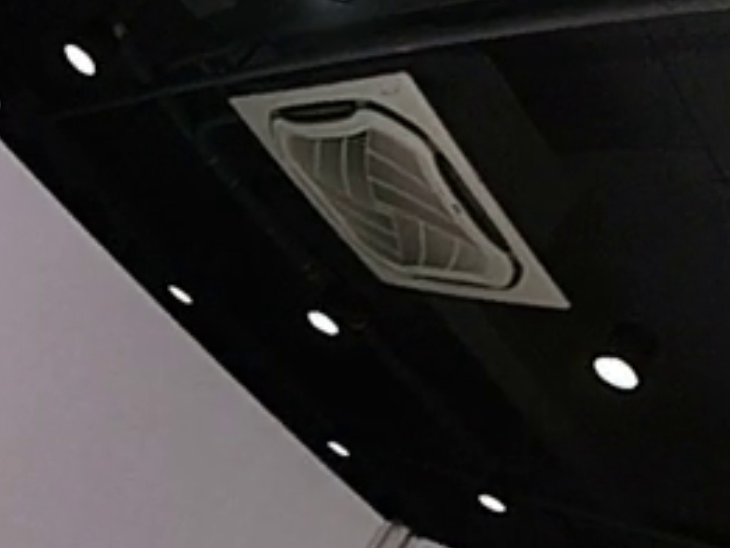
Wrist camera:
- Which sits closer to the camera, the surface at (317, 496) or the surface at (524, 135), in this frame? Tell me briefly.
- Should be the surface at (317, 496).
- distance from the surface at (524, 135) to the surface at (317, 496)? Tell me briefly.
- Around 1.94 m.
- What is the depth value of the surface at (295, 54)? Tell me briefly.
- Around 2.78 m.
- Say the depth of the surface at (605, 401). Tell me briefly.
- The surface at (605, 401) sits about 3.42 m away.
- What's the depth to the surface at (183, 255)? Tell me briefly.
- Close to 4.24 m.
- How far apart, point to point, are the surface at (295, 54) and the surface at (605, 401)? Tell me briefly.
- approx 1.69 m
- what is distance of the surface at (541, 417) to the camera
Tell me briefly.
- Roughly 3.72 m.
